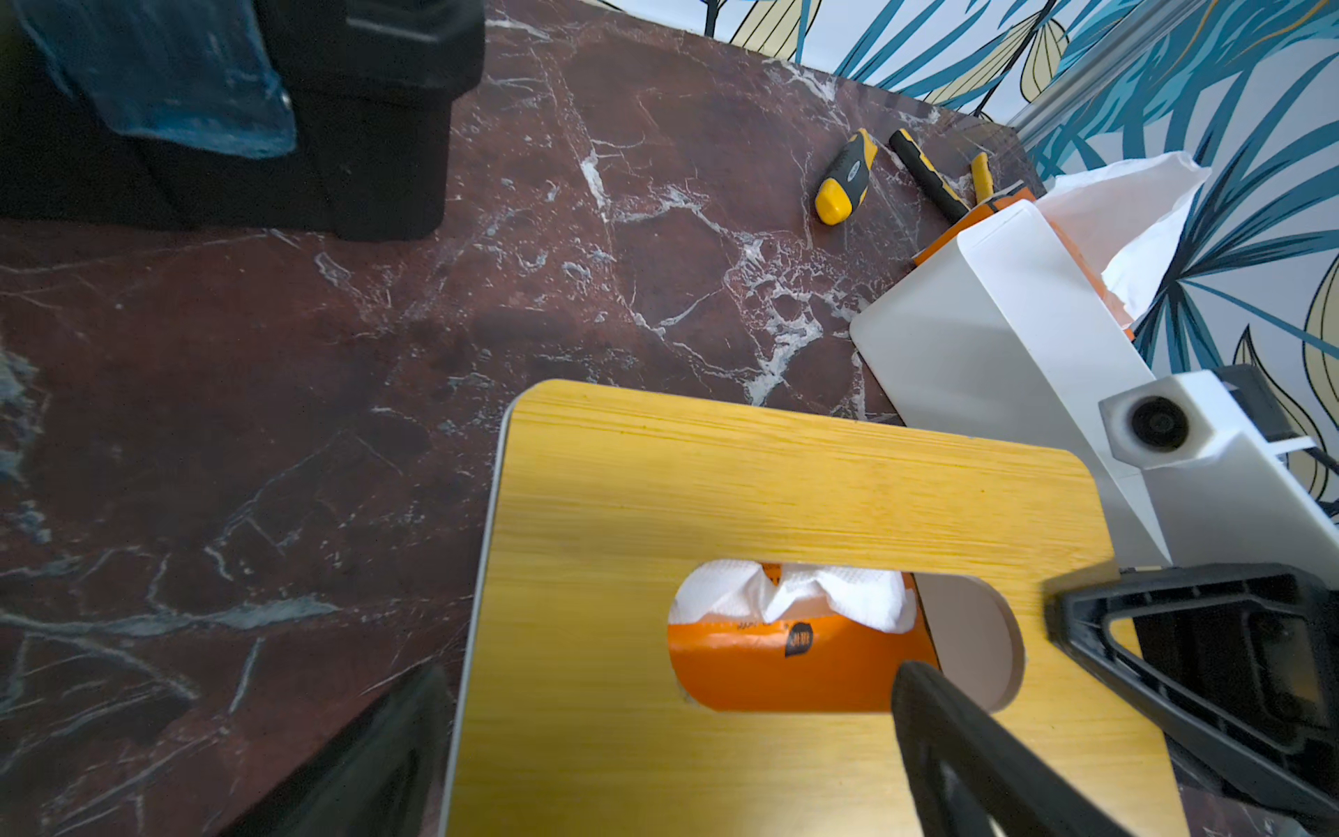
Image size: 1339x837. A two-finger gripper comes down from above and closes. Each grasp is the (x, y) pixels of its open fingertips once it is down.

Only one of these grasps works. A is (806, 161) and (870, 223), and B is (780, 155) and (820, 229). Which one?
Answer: A

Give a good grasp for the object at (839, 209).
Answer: [[820, 159], [866, 204]]

